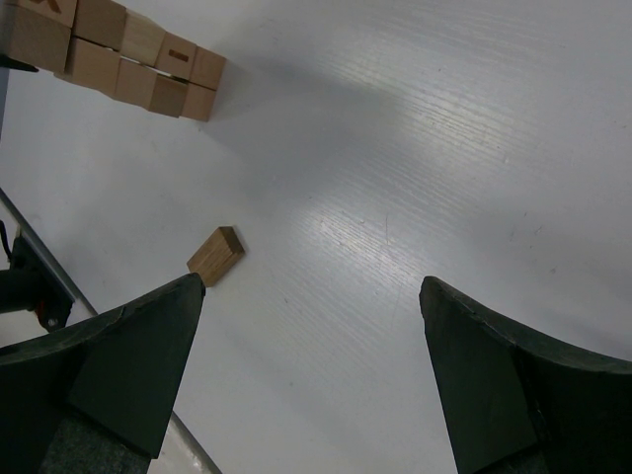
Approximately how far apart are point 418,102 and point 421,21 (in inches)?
2.00

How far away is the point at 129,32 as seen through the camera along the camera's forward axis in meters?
0.276

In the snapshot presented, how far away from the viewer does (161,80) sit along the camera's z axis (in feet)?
1.012

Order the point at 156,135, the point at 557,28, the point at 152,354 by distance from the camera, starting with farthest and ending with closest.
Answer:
1. the point at 156,135
2. the point at 557,28
3. the point at 152,354

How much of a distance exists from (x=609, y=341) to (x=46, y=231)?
679 mm

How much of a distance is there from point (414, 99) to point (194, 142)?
22.2cm

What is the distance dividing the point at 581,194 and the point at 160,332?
0.207m

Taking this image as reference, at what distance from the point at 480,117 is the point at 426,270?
9.8 cm

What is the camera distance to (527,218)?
21.4 centimetres

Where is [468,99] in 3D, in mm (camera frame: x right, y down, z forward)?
(86, -81, 230)

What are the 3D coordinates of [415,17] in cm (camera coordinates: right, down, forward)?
(5.8, -13.9, 24.6)

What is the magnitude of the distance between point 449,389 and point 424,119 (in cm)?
18.0

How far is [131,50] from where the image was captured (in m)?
0.283

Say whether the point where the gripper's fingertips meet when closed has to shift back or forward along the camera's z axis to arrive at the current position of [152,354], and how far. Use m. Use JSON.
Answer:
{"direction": "back", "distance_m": 0.041}

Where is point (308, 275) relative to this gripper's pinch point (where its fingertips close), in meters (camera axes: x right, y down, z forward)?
(-0.007, 0.013, 0.152)

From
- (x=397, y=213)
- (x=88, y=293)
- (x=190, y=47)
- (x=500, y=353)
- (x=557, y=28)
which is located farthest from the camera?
(x=88, y=293)

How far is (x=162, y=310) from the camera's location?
0.114 m

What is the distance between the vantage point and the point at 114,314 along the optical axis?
0.101 m

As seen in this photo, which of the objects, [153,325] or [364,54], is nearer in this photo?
[153,325]

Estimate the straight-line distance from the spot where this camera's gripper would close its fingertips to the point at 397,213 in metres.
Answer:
0.126

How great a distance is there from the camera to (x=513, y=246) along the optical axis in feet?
0.718

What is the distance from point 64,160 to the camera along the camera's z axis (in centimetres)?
53.1

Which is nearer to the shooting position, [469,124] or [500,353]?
[500,353]

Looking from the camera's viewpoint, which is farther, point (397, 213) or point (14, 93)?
point (14, 93)

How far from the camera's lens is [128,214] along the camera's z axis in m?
0.444

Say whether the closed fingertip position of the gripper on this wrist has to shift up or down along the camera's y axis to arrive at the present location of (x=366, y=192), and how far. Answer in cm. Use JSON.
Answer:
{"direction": "up", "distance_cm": 4.8}

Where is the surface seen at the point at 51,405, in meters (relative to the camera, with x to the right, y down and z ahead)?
(-0.049, 0.031, 0.069)
